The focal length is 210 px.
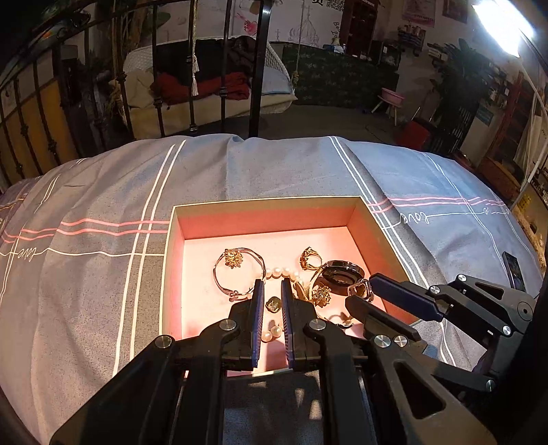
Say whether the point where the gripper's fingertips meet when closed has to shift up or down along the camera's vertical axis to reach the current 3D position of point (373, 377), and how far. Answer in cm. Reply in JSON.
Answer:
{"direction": "down", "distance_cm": 1.7}

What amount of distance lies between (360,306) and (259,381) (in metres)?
0.096

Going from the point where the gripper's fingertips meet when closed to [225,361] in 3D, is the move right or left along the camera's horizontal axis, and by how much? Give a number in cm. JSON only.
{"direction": "left", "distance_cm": 1.7}

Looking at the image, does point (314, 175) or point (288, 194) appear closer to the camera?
point (288, 194)

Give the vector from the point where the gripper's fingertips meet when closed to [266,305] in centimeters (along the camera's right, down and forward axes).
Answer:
(-0.6, 3.1, 4.5)

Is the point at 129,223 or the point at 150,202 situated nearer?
the point at 129,223

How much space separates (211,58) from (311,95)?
1.351 m

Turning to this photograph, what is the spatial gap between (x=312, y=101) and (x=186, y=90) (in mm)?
1609

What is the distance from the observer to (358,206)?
8.76 inches

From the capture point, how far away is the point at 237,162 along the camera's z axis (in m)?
0.300

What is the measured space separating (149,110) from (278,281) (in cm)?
119.0

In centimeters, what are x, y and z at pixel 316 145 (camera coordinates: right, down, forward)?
(8.0, -15.9, 36.6)

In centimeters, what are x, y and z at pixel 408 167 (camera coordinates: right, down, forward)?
(29.1, -13.8, 37.3)

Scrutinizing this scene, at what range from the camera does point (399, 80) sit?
2.066m

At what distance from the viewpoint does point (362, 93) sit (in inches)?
82.77

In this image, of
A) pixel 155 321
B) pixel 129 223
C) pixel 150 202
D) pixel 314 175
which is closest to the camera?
pixel 155 321

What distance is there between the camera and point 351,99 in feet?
7.000

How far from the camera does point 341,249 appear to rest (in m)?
0.228

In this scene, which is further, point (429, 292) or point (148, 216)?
point (148, 216)

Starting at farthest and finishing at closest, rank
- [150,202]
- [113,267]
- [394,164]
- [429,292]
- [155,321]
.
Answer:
[394,164], [150,202], [113,267], [155,321], [429,292]

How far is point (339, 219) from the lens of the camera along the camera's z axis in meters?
0.240

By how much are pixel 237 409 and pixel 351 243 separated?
206mm

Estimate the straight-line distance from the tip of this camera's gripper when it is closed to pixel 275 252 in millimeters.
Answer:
87

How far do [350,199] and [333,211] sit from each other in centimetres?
2.5

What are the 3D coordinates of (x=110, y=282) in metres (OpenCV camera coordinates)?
(-0.164, 0.052, 0.161)

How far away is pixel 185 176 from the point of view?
0.273 metres

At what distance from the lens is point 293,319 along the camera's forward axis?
0.277 ft
